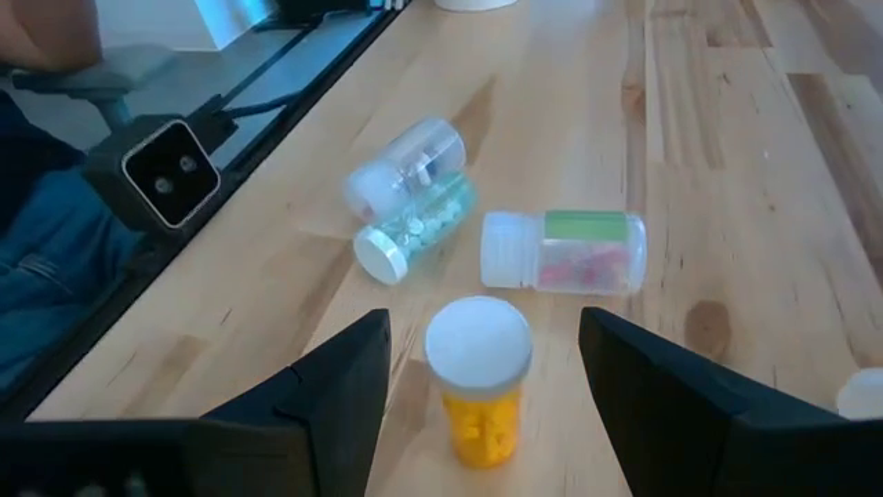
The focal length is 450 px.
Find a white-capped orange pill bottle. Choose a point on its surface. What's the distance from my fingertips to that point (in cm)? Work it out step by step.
Where the fingertips would meet: pixel (495, 326), depth ≈ 10.9 cm
White-capped orange pill bottle: pixel (479, 345), depth ≈ 10.5 cm
Forward = object depth - fingertip depth = 10.5 - 10.9 = -0.4 cm
Right of the fingertips ≈ -0.4 cm
Down from the fingertips ≈ 0.4 cm
Straight-line distance = sqrt(forward^2 + right^2 + down^2) = sqrt((-0.4)^2 + (-0.4)^2 + 0.4^2) = 0.7 cm
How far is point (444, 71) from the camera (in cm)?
34.1
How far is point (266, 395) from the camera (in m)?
0.065
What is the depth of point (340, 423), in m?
0.069
